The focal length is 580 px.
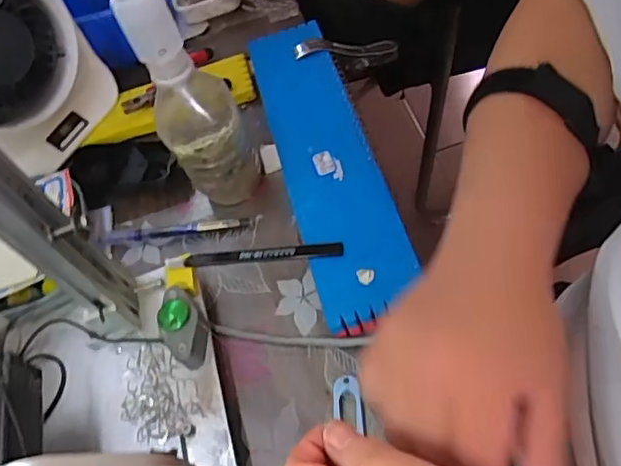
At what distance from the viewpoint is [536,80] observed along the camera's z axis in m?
0.34

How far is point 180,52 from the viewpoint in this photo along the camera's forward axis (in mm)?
417

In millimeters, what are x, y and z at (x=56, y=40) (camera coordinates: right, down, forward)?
(-255, -195, 577)

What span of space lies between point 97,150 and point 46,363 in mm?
216

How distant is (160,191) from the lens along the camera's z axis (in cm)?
56.4

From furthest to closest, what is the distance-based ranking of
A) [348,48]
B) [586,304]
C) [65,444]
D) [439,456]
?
1. [348,48]
2. [65,444]
3. [586,304]
4. [439,456]

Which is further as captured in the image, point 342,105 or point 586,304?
point 342,105

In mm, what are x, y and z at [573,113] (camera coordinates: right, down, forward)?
(161, -73, 347)

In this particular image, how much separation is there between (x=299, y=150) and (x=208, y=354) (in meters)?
0.20

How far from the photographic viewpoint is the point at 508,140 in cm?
33.5

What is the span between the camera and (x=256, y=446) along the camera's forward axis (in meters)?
0.43

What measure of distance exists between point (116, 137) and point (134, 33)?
0.786 feet

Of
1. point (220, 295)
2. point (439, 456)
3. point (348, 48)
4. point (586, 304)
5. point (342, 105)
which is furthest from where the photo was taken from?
point (348, 48)

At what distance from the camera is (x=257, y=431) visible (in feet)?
1.43

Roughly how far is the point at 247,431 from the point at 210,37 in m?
0.46

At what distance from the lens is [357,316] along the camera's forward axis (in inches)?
17.37

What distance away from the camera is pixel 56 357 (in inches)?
18.80

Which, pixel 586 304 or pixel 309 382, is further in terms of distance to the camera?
pixel 309 382

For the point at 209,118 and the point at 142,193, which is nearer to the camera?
the point at 209,118

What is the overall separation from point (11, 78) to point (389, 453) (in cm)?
49.2

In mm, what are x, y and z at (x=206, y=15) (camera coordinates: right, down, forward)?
(-126, -264, 687)

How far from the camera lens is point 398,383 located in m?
0.29

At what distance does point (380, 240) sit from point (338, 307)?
0.06 m
